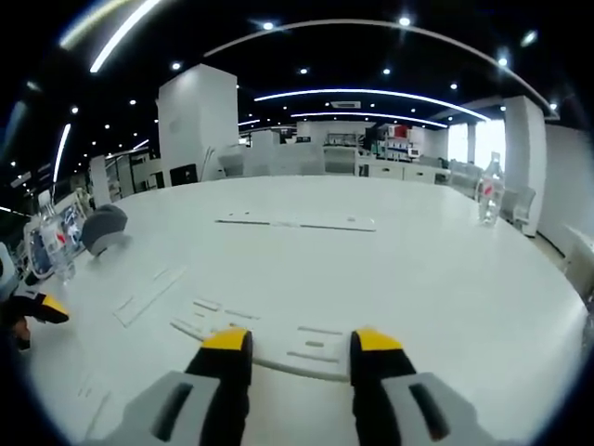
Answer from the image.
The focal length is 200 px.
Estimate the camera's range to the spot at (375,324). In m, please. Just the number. 0.136
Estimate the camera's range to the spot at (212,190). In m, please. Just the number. 0.748
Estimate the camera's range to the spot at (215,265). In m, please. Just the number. 0.225
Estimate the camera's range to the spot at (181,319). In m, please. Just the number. 0.142
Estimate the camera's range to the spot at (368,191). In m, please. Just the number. 0.565
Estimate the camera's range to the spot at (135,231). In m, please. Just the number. 0.361
